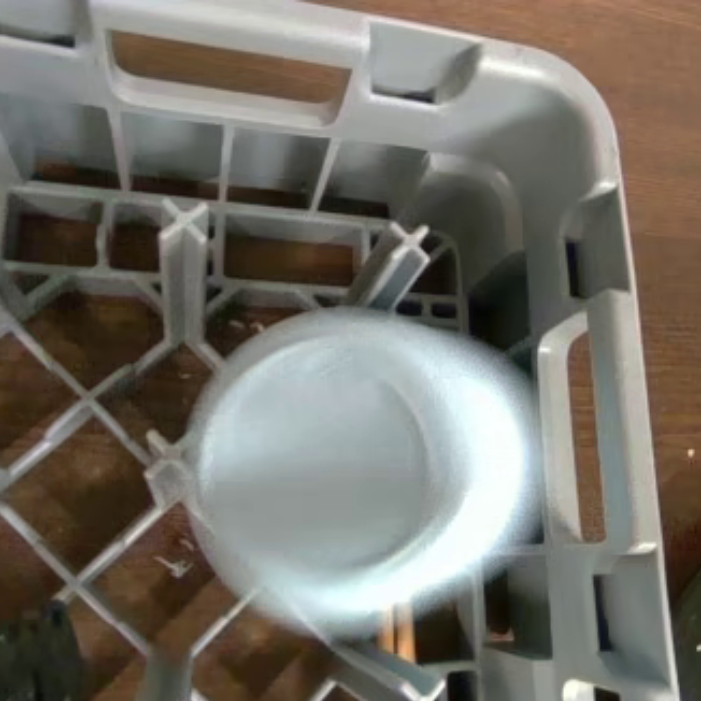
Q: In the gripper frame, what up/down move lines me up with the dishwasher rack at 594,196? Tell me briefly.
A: It's 1.4 inches up in the gripper's frame.
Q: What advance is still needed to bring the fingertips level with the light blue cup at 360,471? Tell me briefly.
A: 2.2 inches in the pointing direction.
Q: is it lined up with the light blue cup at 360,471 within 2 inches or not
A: Yep
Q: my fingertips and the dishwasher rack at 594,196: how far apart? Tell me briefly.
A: 5.4 inches in a straight line.
